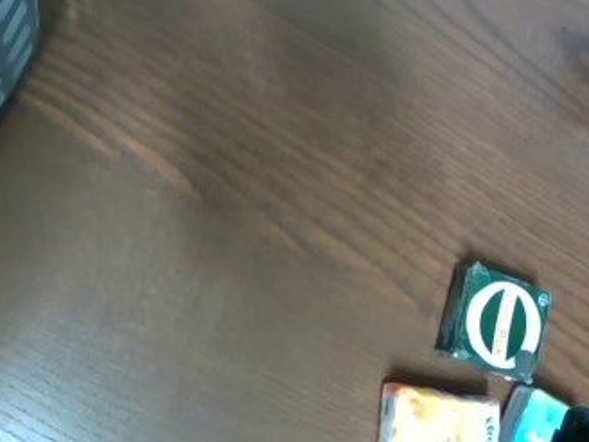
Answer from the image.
| closest to lens, point (128,133) or point (586,256) | Point (128,133). |
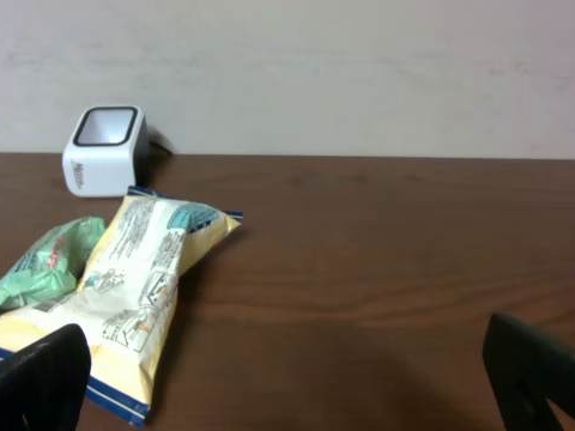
| closest to lens, point (30,28) or point (132,374) | Point (132,374). |
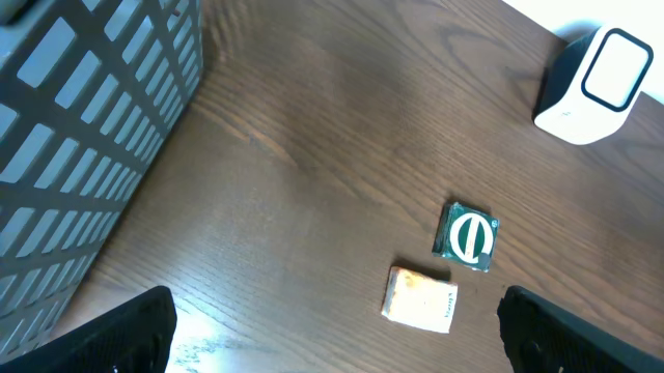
| closest to lens, point (172,264) or point (34,106) | Point (34,106). |
